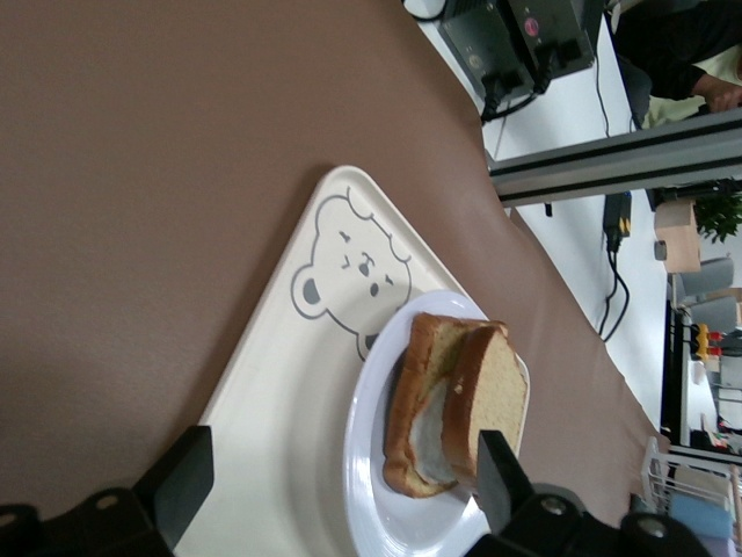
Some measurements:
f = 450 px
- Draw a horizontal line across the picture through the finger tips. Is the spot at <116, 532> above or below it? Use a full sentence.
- The spot at <116, 532> appears below the finger tips in the picture.
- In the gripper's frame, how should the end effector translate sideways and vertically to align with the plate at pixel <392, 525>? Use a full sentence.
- The in-plane displacement from the gripper axis to the plate at pixel <392, 525> amounts to 0.023 m right and 0.128 m down.
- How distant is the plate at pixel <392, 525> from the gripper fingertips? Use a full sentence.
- The distance from the fingertips to the plate at pixel <392, 525> is 0.200 m.
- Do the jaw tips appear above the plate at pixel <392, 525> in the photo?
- Yes.
